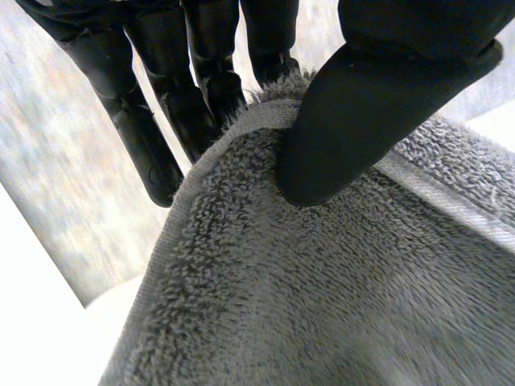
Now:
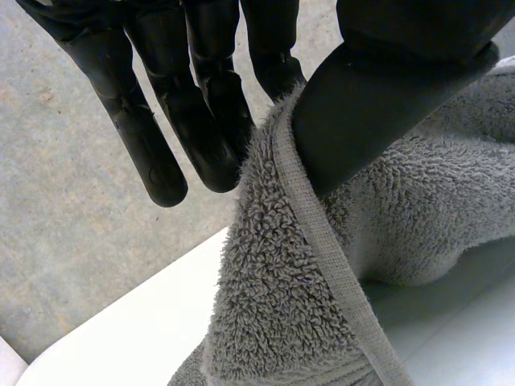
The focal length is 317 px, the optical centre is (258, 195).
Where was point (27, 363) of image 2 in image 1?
[83, 304]
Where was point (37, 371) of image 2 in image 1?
[95, 317]
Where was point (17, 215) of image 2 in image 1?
[89, 165]
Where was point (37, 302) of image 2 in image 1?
[97, 252]
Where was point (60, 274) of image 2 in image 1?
[122, 229]
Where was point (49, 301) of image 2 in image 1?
[108, 254]
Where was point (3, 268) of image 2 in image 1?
[72, 214]
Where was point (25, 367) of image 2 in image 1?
[82, 310]
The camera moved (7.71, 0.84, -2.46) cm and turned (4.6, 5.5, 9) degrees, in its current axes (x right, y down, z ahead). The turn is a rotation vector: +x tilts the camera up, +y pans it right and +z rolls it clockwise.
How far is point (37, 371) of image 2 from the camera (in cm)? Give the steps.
Match in image 1: (95, 317)
Lens distortion: small
Corrected for the turn = (95, 317) rotated by (-4.6, -5.5, -9) degrees = (73, 384)
Parallax in x = 73 - 37 = 36 px
Pixels from centre = 73 - 258 = -185 px
Depth = (focal length × move right - pixels from centre × move ahead) / parallax = (317 × 7.71 - (-185) × (-2.46)) / 36 = (2444.07 - 455.1) / 36 = 1988.97 / 36 = 55.2 cm
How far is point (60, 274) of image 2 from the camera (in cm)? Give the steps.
Match in image 1: (122, 229)
Lens distortion: small
Corrected for the turn = (122, 229) rotated by (-4.6, -5.5, -9) degrees = (92, 282)
Parallax in x = 92 - 60 = 32 px
Pixels from centre = 92 - 258 = -166 px
Depth = (focal length × move right - pixels from centre × move ahead) / parallax = (317 × 7.71 - (-166) × (-2.46)) / 32 = (2444.07 - 408.36) / 32 = 2035.71 / 32 = 63.6 cm
